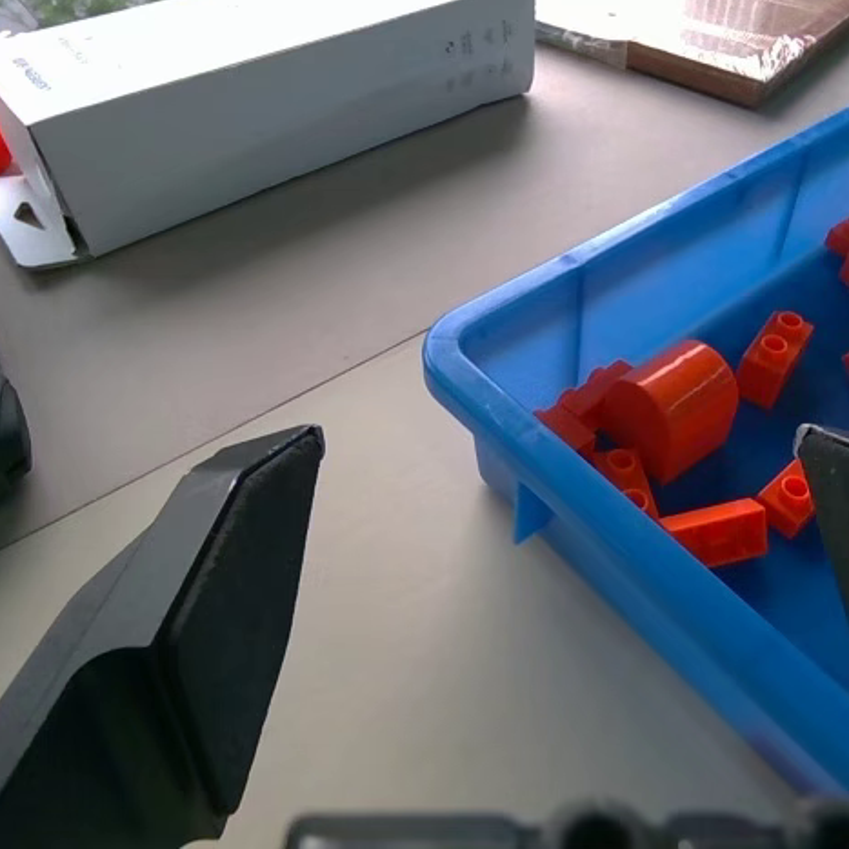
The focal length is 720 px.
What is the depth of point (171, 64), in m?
0.29
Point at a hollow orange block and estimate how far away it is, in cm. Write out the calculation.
Pixel: (724, 531)
Opposite edges: (711, 507), (724, 564)
Size in the image = √((724 - 711)² + (564 - 507)²) = 58 px
True size ≈ 1.6 cm
Depth = focal length · true size / size in the image = 720 · 1.6 / 58 = 19.9 cm
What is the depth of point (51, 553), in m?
0.20
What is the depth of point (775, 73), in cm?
38.7
